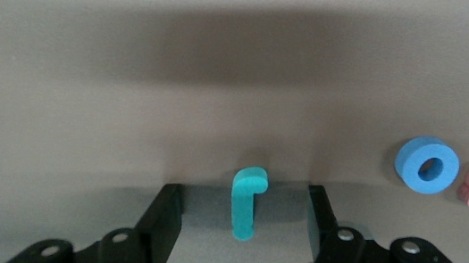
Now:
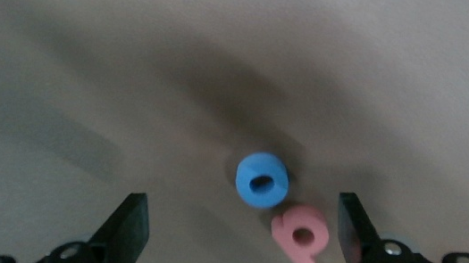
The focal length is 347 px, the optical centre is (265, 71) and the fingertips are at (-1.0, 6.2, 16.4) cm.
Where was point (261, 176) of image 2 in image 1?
[424, 163]
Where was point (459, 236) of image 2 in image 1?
out of view
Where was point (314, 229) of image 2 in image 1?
out of view
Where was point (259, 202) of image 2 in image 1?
[438, 186]
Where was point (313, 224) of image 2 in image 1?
out of view
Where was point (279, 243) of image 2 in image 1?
out of view
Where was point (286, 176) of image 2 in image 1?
[449, 148]
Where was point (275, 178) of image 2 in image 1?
[439, 155]
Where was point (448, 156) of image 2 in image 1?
out of view
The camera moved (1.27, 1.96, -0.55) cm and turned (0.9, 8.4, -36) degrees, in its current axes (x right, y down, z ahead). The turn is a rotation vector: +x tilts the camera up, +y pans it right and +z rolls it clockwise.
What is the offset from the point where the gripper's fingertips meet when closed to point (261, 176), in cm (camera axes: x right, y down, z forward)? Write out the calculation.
Match in image 1: (424, 163)
Lens distortion: small
With the camera's turn undone = (424, 163) rotated by (-0.9, -8.4, 36) degrees = (288, 223)
Shift in y = 223 - 176 = 47 px
Pixels from centre = 223 - 71 = 152 px
Depth = (focal length · move down - pixels from centre · move ahead) / shift = (347 · 1.96 - 152 · (-0.55)) / 47 = (680.12 - (-83.6)) / 47 = 763.72 / 47 = 16.2 cm
Right of the camera = (x - centre x) · depth / focal length = (261 - 265) · 16.2 / 347 = -0.2 cm
Down from the camera = (y - centre y) · depth / focal length = (176 - 71) · 16.2 / 347 = 4.9 cm
Offset = (right, down, depth) - fingertips = (-0.2, 4.9, 16.2) - (-1.0, 6.2, 16.4) = (0.8, -1.3, -0.2) cm
If I closed now, would that point be between the fingertips? maybe
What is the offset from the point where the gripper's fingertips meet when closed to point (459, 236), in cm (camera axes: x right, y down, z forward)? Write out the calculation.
Match in image 1: out of view, so can't triangulate
Depth ≈ 17.6 cm
Right of the camera ≈ 10.0 cm
Down from the camera ≈ 8.5 cm
Offset = (right, down, depth) - fingertips = (10.0, 8.5, 17.6) - (-1.0, 6.2, 16.4) = (11.0, 2.3, 1.2) cm
If I closed now, would that point be between the fingertips? no
